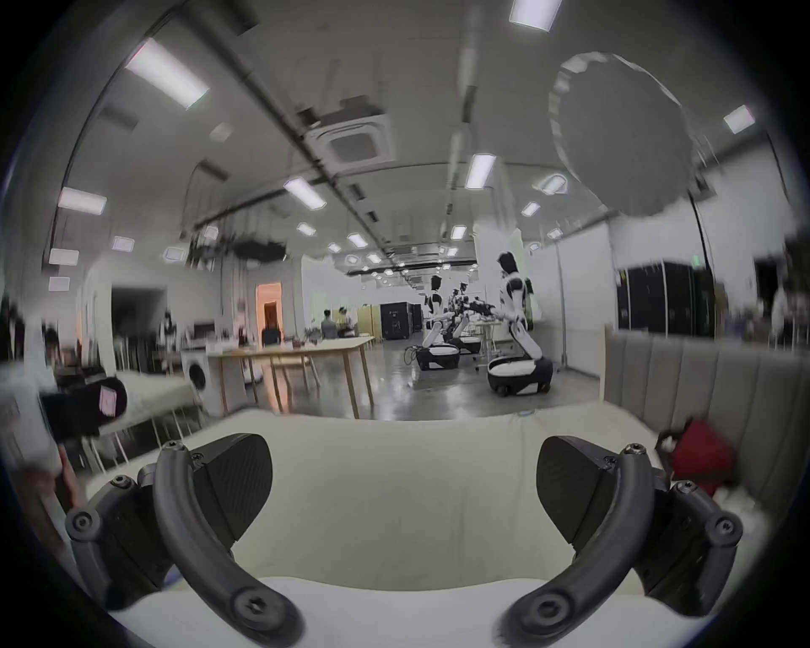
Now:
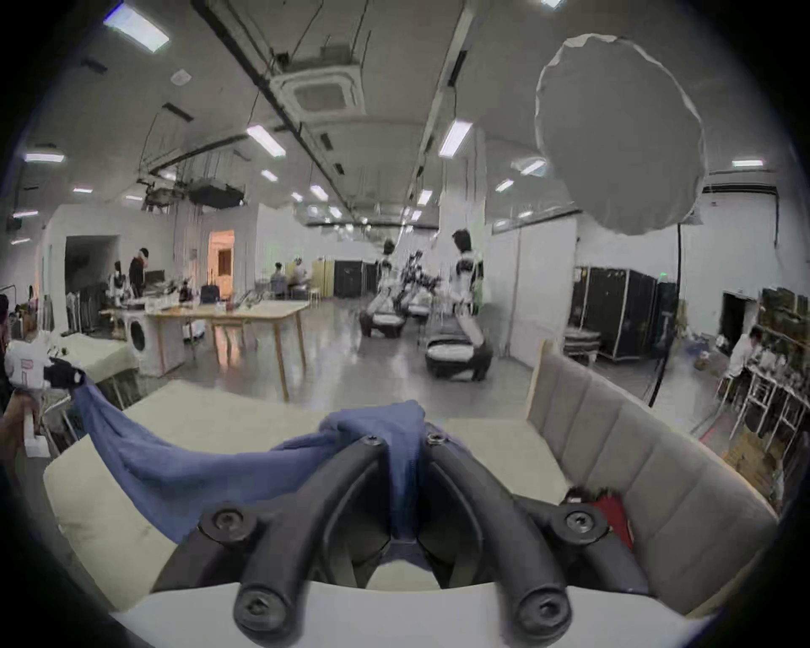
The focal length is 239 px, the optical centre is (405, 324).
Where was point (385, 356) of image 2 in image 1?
[446, 385]
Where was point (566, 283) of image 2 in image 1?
[609, 287]
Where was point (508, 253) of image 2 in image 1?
[551, 268]
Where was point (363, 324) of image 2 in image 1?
[419, 358]
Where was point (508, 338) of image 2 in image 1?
[564, 350]
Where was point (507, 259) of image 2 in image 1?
[550, 274]
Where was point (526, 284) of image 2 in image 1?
[572, 295]
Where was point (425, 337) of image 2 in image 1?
[482, 363]
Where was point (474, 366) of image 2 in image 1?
[537, 379]
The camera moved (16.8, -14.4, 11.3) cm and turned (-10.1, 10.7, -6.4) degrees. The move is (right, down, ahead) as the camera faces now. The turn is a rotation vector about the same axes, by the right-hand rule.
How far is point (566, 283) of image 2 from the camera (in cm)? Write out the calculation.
Match in image 1: (609, 287)
Lens distortion: too large to triangulate
Estimated depth ≈ 208.2 cm
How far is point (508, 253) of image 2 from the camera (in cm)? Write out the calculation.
Match in image 1: (551, 268)
Lens distortion: too large to triangulate
Estimated depth ≈ 310.0 cm
